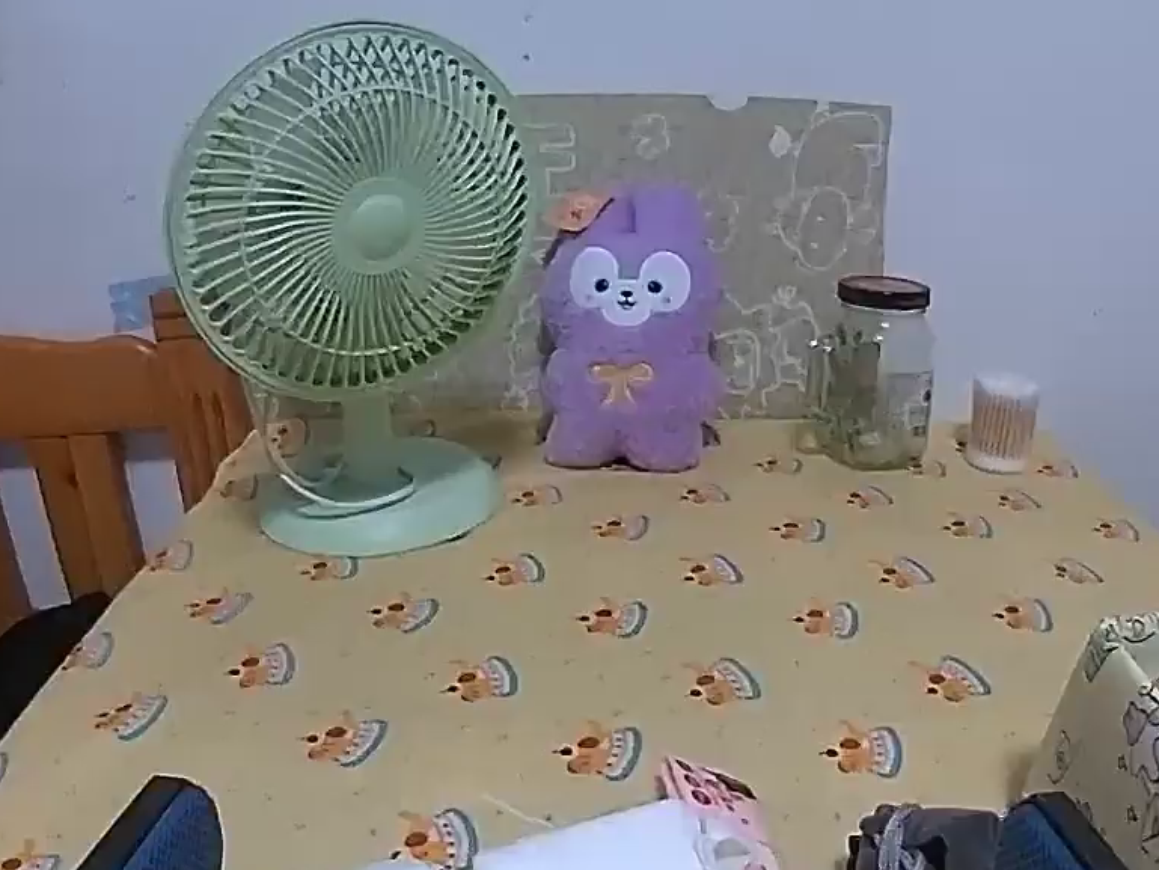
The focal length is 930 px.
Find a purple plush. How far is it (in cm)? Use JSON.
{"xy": [632, 291], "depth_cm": 67.7}
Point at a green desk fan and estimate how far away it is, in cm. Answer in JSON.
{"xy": [347, 196], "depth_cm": 45.0}
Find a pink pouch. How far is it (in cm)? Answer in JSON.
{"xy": [731, 795], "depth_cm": 35.4}
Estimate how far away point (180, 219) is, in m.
0.429
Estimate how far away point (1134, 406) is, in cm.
80.9
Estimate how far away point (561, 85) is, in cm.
69.2
